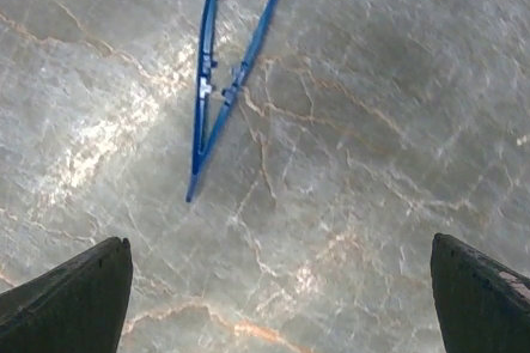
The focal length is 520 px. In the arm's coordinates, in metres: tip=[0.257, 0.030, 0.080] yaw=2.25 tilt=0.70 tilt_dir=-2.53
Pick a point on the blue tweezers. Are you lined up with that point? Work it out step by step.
Blue tweezers: pixel (253, 50)
Where the gripper would land if lowered straight down: (272, 196)
Error right in the image ≈ -0.007 m
Error up in the image ≈ 0.060 m
Image right, in the arm's axes = (cos(yaw), sin(yaw)) = (cos(2.25), sin(2.25)) = (-0.628, 0.778)
Image up, in the arm's axes = (-sin(yaw), cos(yaw)) = (-0.778, -0.628)
Move = error right × image right + error up × image up = -0.007 × (-0.628, 0.778) + 0.060 × (-0.778, -0.628) = (-0.042, -0.043) m
Target = tip + move = (0.257, 0.030) + (-0.042, -0.043) = (0.215, -0.013) m
Distance to move = √((-0.042)² + (-0.043)²) = 0.060 m
Lined up (within 0.02 m)? 0.060 ≥ 0.02, so no
